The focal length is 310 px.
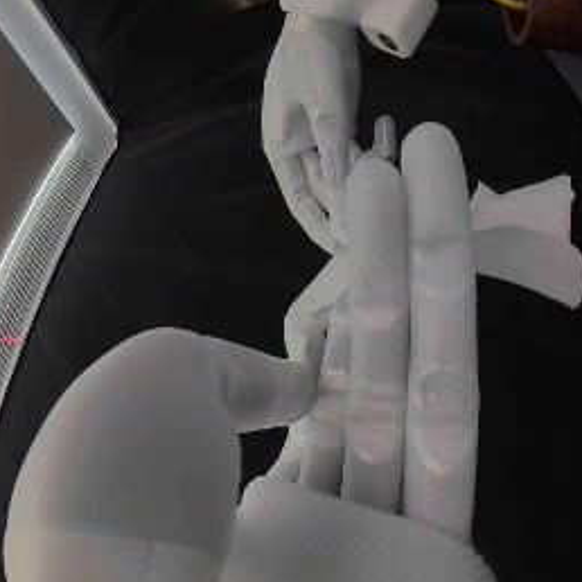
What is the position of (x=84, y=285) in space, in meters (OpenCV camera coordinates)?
(-0.769, -0.036, 0.990)

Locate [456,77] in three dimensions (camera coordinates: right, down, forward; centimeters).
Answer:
(49.3, -49.8, 77.7)

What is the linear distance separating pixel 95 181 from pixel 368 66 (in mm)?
1278

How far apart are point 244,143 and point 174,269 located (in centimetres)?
40.4

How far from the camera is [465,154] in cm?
67.5

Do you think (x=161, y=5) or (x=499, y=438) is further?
(x=161, y=5)

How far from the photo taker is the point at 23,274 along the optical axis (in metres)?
0.984

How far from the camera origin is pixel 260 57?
1081 millimetres

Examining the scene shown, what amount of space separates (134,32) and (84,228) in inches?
28.92

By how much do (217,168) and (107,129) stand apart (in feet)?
2.831

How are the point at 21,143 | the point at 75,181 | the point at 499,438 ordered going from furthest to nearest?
the point at 75,181 → the point at 21,143 → the point at 499,438

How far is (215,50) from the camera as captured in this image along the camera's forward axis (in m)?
1.103

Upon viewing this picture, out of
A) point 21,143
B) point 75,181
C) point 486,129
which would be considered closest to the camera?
point 486,129

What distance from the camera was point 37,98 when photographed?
0.962 meters

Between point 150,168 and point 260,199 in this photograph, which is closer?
point 260,199

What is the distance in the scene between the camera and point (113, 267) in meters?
0.955

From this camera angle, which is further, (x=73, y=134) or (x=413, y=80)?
(x=73, y=134)

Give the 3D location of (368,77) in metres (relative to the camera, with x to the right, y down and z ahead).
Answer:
(0.256, -0.530, 0.888)

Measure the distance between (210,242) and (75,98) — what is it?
106.4cm

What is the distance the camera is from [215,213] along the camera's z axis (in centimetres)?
87.0

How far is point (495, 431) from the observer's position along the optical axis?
1.449 feet

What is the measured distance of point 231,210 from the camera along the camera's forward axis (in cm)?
84.7

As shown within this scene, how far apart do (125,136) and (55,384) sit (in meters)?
1.081
